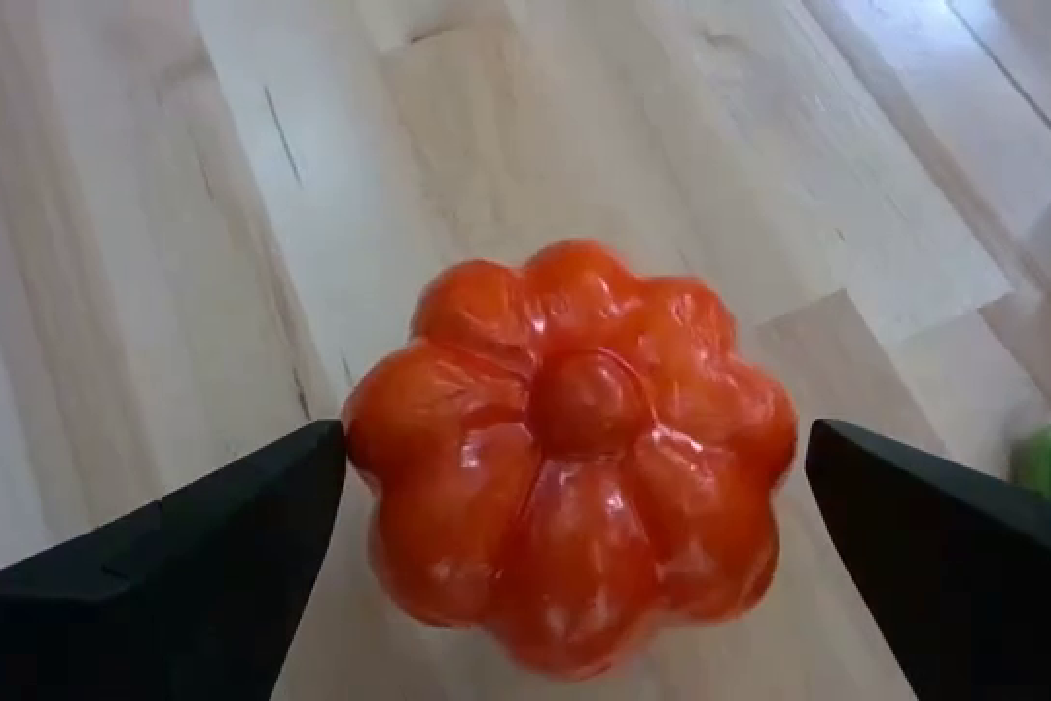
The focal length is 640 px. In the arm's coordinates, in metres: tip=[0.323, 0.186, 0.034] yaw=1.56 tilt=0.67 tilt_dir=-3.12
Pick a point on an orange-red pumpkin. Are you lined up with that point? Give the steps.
Orange-red pumpkin: at (573, 452)
Spot straight below the gripper: (593, 453)
Error right in the picture ≈ -0.004 m
Error up in the picture ≈ -0.002 m
Picture right, in the arm's axes = (cos(yaw), sin(yaw)) = (cos(1.56), sin(1.56)) = (0.011, 1.000)
Picture up, in the arm's axes = (-sin(yaw), cos(yaw)) = (-1.000, 0.011)
Move = error right × picture right + error up × picture up = -0.004 × (0.011, 1.000) + (-0.002) × (-1.000, 0.011) = (0.002, -0.004) m
New position = tip + move = (0.323, 0.186) + (0.002, -0.004) = (0.325, 0.182) m
Length of the move = √(0.002² + (-0.004)²) = 0.004 m
Lined up (within 0.02 m)? 0.004 < 0.02, so yes
